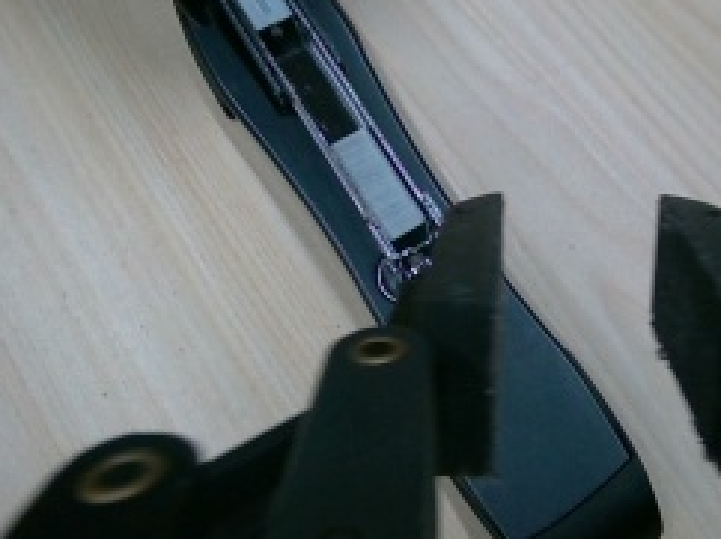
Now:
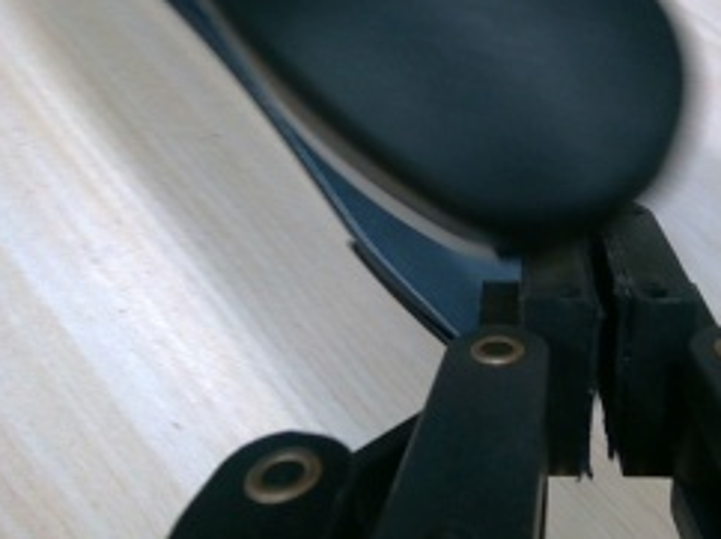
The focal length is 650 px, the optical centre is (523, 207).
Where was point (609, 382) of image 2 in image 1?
on the gripper
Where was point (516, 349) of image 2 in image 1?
on the gripper
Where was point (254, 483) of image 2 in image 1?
on the gripper
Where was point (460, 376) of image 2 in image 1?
on the gripper
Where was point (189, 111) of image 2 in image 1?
[317, 301]
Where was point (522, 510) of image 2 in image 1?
on the gripper
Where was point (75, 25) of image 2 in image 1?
[227, 207]
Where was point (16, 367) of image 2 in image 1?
hidden
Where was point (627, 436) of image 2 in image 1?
on the gripper
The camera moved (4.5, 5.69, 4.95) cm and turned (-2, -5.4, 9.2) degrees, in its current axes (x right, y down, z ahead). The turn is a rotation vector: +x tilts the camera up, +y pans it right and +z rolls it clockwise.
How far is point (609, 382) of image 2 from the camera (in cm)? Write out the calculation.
Match in image 1: it moves with the camera, so can't triangulate
Depth ≈ 8.2 cm
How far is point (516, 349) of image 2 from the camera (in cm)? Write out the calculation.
Match in image 1: it moves with the camera, so can't triangulate
Depth ≈ 7.3 cm
